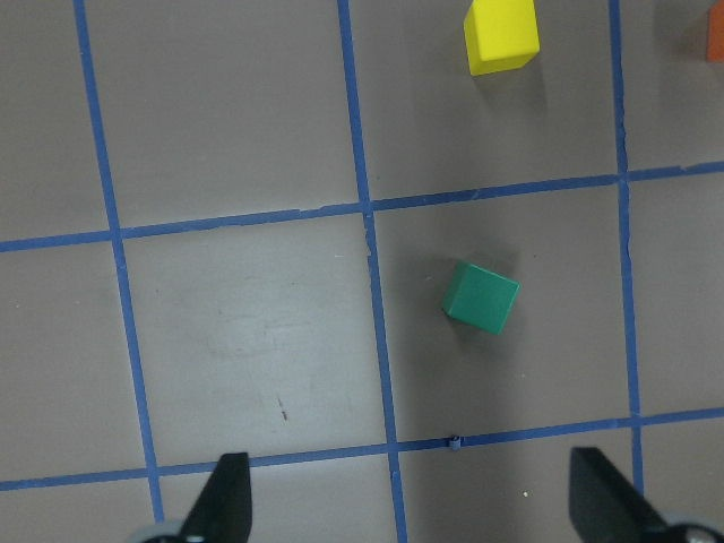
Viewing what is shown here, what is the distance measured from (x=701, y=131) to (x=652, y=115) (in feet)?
0.16

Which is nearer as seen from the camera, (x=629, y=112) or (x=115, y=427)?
(x=629, y=112)

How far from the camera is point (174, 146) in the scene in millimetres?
486

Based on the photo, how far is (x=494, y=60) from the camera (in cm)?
43.4

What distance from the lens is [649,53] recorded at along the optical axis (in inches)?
18.75

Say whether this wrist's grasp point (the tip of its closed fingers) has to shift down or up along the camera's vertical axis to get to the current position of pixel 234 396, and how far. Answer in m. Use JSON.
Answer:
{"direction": "down", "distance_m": 0.062}

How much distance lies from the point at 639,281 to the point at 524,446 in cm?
19.4

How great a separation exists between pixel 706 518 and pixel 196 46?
0.67 meters

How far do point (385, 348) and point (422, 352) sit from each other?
0.119 feet

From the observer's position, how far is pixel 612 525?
11.9 centimetres

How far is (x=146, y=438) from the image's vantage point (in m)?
0.52

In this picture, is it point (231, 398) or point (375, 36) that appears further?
point (231, 398)

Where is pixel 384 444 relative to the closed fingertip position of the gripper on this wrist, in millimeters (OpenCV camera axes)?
(6, 110, 357)

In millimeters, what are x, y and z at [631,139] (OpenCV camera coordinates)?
(247, -124, 485)

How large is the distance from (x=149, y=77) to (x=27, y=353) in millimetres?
290

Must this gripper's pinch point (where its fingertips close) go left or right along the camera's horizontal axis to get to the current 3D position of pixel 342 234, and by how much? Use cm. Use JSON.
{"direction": "left", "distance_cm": 3.4}

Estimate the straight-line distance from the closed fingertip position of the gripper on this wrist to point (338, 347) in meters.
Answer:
0.35

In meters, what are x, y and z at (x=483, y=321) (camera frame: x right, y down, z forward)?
(0.102, 0.041, 0.451)

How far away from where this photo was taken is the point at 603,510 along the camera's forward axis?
12.3cm

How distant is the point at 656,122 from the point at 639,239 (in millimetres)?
108

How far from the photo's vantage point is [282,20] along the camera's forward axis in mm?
473

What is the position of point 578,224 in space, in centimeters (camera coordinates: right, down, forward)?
(20.1, -4.6, 49.3)

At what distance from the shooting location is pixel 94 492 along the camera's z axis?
20.59 inches

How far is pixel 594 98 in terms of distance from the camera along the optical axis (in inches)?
18.92

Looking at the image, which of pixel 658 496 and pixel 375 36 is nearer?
pixel 375 36
